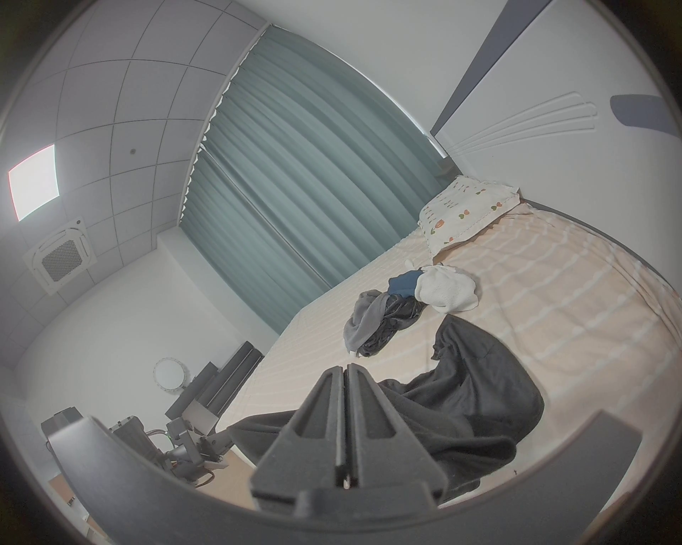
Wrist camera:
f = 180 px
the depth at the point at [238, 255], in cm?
245.7cm
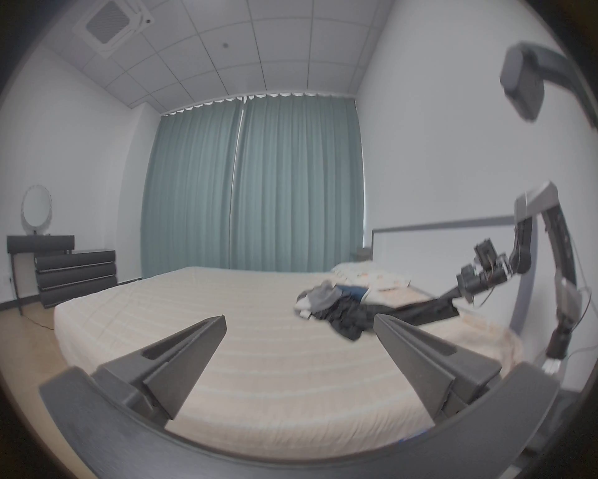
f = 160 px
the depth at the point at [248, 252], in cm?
196.6cm
